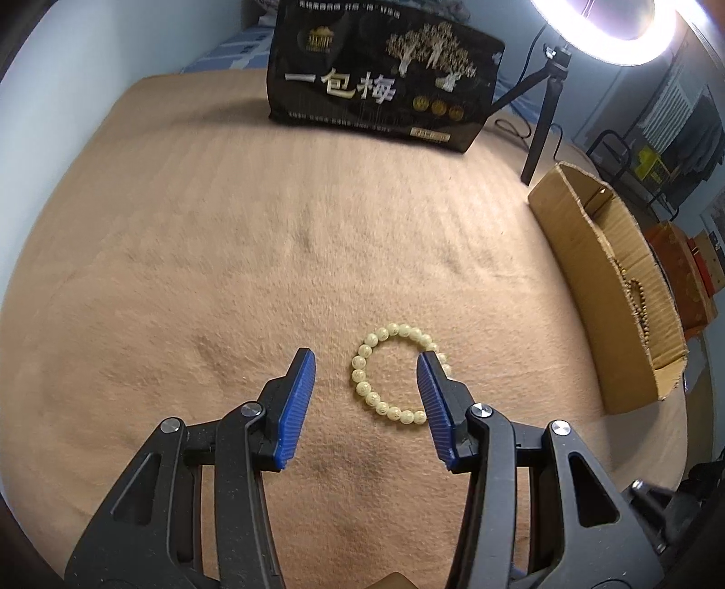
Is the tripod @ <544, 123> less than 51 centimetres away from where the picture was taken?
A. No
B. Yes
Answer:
B.
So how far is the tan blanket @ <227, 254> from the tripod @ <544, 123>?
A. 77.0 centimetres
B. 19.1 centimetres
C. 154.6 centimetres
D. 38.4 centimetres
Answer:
D.
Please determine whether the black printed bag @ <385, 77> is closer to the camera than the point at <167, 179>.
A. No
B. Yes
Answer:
A.
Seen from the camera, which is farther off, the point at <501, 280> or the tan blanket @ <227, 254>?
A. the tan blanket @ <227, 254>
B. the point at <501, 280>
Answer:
B.
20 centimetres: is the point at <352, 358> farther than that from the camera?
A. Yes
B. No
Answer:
B.
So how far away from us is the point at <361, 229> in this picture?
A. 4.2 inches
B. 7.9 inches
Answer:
B.
